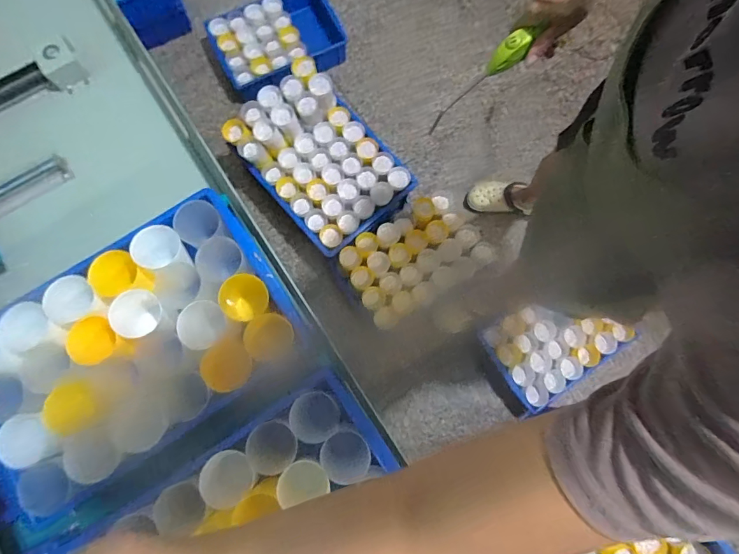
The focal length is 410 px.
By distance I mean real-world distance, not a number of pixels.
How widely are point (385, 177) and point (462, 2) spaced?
76.2cm

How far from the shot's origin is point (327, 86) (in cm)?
115.1

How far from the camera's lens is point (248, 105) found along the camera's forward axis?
1.115 metres

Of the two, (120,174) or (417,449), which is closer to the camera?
(120,174)

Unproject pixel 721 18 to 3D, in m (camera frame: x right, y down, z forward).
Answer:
(0.197, -0.145, 0.231)

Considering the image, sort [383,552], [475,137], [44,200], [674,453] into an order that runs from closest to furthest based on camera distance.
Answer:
[674,453], [383,552], [44,200], [475,137]

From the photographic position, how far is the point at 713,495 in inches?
6.36

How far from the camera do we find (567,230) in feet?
3.556

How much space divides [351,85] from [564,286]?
3.090 ft

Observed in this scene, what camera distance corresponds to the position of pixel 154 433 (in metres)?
0.529

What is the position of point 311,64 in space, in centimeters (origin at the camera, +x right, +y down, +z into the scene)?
(-15.7, -58.2, 113.0)

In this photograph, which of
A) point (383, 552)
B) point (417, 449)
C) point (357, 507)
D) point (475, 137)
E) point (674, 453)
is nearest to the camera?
point (674, 453)

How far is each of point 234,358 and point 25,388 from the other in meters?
0.258

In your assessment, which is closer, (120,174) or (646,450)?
(646,450)

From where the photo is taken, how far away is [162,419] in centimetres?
53.5

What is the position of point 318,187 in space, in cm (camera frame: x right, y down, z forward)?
(-14.5, -25.4, 117.3)

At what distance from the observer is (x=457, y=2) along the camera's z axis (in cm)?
142.5

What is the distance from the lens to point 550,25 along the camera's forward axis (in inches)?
19.83

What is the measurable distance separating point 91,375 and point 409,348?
0.888 meters

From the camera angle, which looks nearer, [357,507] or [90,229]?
[357,507]

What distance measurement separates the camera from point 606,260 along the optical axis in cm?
110.1

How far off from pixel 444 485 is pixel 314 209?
98.7 centimetres

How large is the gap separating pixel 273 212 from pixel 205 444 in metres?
0.892
